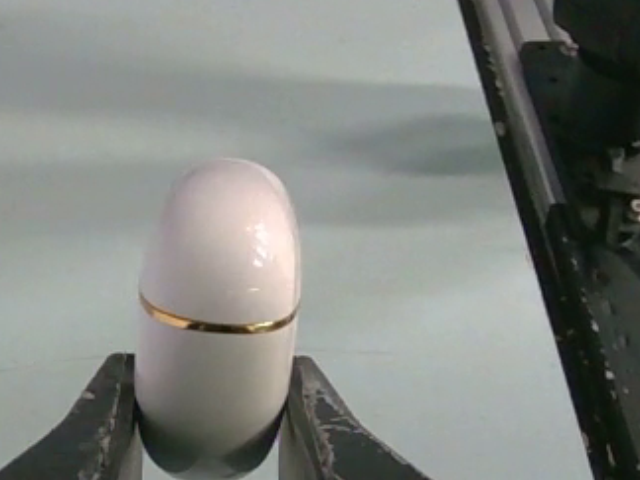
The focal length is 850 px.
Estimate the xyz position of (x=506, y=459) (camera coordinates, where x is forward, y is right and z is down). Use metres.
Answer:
(0.445, 0.094, 0.113)

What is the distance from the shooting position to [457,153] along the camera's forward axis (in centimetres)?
60.5

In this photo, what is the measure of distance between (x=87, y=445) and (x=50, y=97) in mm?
567

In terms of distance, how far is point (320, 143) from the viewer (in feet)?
1.980

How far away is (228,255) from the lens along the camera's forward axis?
0.372 ft

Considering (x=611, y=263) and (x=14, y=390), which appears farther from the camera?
(x=611, y=263)

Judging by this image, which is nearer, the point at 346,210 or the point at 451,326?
the point at 451,326

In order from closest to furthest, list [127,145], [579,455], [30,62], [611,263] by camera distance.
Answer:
1. [579,455]
2. [611,263]
3. [127,145]
4. [30,62]

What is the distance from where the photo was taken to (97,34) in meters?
0.679

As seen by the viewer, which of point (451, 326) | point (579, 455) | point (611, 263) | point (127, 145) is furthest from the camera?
point (127, 145)

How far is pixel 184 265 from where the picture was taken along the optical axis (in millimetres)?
113

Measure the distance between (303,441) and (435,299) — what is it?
0.414 metres

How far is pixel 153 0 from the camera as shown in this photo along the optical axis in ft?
2.344

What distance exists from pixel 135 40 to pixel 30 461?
0.621 m

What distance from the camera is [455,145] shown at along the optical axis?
2.008 feet

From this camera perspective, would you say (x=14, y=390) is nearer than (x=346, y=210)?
Yes

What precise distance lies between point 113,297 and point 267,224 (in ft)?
1.313

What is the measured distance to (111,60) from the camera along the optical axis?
0.658 metres

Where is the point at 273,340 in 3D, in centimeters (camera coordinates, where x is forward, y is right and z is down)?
(11.6, -0.7, 1.4)

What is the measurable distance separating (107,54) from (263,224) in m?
0.586

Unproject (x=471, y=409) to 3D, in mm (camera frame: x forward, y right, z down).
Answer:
(465, 80, 92)

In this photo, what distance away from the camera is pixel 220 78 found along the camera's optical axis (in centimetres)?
64.9

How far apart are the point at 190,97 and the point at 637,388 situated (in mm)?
360
